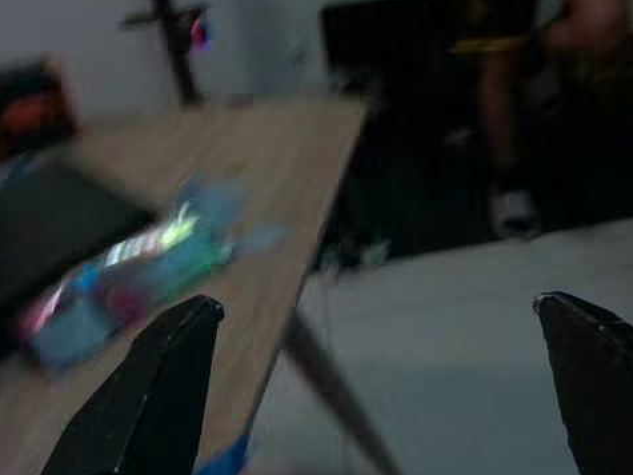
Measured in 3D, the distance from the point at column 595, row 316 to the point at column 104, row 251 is 31 cm.
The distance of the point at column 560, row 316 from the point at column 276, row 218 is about 32 cm.
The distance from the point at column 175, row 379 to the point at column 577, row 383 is 7 cm.
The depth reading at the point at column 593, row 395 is 8 cm.
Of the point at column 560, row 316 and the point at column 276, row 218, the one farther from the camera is the point at column 276, row 218.
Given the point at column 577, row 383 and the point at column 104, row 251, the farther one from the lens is the point at column 104, row 251.
